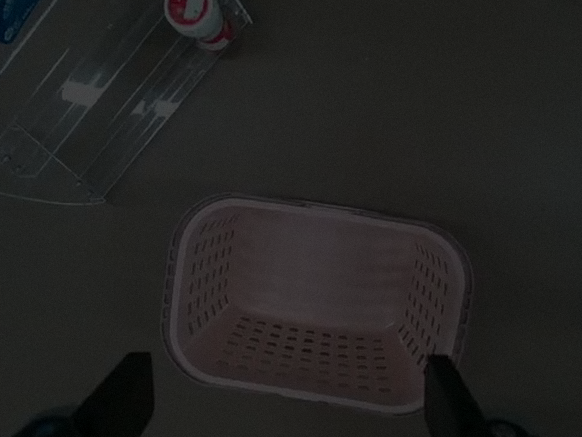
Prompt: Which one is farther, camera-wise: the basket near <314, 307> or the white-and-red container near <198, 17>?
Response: The basket is the more distant one.

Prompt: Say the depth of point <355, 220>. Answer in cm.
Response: Estimated at 44.9 cm.

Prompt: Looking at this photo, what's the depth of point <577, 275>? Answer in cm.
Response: Around 59.7 cm.

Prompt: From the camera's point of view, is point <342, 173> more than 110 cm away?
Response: no

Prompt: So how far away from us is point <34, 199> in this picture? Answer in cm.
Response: Estimated at 64.4 cm.

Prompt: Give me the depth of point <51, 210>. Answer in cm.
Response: 65.5 cm or so.

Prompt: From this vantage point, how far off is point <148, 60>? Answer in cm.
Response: 61.1 cm or so.

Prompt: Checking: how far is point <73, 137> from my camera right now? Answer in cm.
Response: Close to 63.4 cm.

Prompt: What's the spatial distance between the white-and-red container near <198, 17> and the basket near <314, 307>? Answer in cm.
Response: Roughly 38.3 cm.

